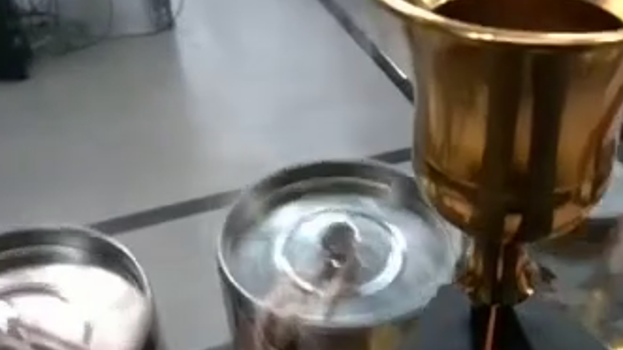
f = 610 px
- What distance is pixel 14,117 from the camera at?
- It's about 2.45 m away.
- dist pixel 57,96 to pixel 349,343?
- They're about 2.59 m apart.
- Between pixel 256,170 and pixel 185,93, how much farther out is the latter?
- 0.44 m behind.
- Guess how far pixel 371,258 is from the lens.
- Its depth is about 0.19 m.
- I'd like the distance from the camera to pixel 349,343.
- 0.16 m.
